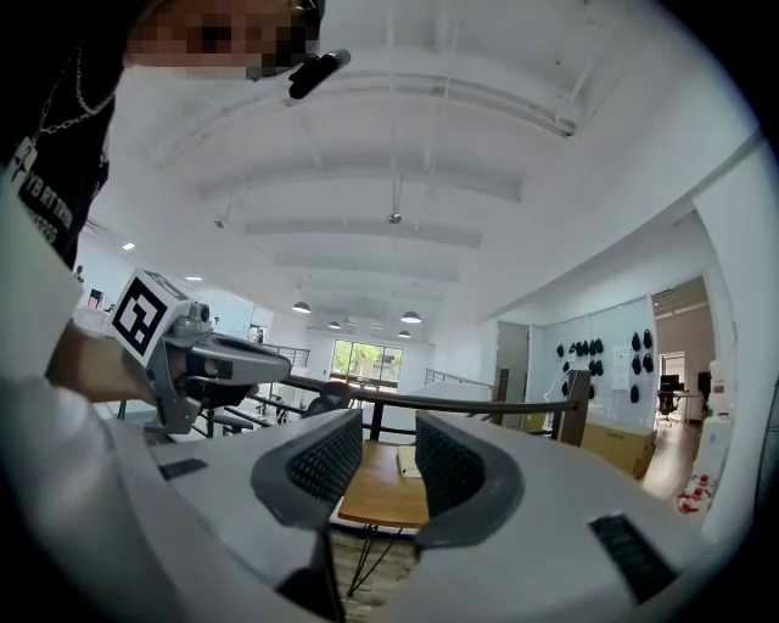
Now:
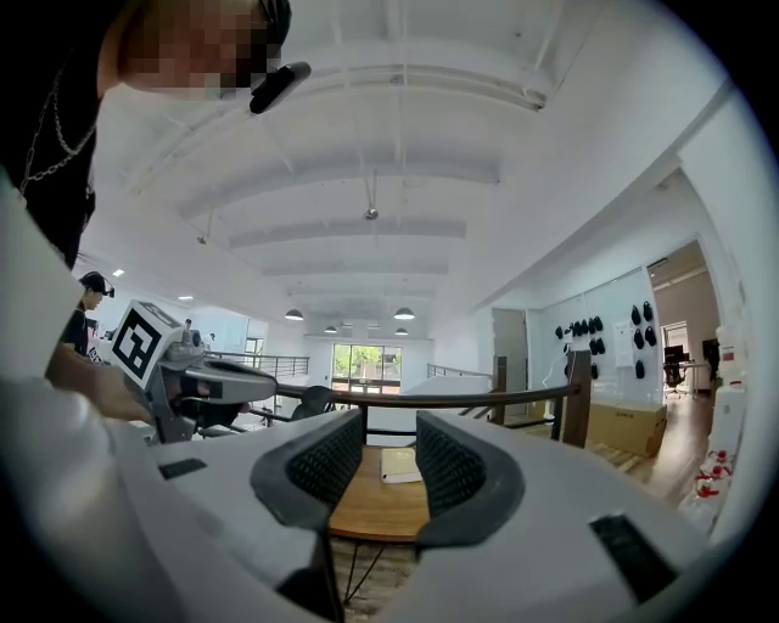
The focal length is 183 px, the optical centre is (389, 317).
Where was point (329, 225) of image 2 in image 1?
[347, 223]
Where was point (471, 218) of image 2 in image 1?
[488, 231]
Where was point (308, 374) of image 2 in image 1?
[307, 366]
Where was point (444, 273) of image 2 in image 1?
[454, 281]
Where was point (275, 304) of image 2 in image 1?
[283, 295]
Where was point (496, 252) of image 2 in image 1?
[509, 268]
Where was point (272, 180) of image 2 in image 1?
[298, 172]
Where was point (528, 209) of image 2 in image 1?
[546, 232]
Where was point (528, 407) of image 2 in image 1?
[523, 419]
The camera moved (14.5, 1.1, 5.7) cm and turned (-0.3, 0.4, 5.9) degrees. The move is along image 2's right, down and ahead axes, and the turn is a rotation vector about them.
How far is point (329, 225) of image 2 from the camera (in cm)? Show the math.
In image 1: (347, 223)
Lens distortion: too large to triangulate
Depth ≈ 327.3 cm
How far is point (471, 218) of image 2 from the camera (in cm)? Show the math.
In image 1: (488, 231)
Lens distortion: too large to triangulate
Depth ≈ 293.8 cm
